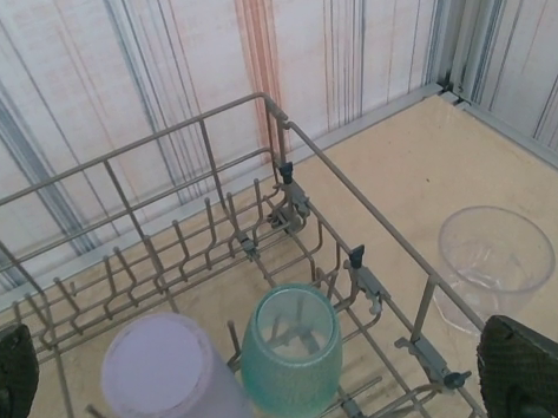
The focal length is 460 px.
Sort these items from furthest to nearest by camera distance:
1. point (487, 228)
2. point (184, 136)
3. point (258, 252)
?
point (184, 136) → point (258, 252) → point (487, 228)

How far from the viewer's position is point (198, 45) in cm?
45.5

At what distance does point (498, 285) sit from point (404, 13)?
346 millimetres

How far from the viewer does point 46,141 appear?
433 millimetres

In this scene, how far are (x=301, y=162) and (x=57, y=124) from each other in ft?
0.993

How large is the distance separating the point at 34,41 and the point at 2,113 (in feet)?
0.243

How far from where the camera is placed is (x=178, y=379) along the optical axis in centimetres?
24.2

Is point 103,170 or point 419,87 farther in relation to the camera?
point 419,87

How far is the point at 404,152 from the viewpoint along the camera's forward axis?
0.576 metres

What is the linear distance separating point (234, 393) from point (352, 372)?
15.1 centimetres

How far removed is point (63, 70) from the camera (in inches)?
15.68

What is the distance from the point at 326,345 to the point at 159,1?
32.8 cm

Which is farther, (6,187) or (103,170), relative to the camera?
(103,170)

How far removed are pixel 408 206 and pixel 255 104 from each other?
21.1 centimetres

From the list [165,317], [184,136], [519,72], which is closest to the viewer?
[165,317]

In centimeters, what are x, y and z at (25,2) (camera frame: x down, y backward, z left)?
(-16.6, -34.9, 20.5)

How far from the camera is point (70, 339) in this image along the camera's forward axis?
1.481 ft

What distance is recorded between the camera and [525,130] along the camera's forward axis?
631 mm

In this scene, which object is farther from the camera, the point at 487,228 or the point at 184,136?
the point at 184,136

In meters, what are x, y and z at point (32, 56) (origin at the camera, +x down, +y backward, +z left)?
(-0.132, -0.377, 0.214)

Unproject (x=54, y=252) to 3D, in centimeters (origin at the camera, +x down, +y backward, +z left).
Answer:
(5.0, -51.6, 25.8)

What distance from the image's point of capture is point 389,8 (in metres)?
0.557

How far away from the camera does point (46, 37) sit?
373 millimetres
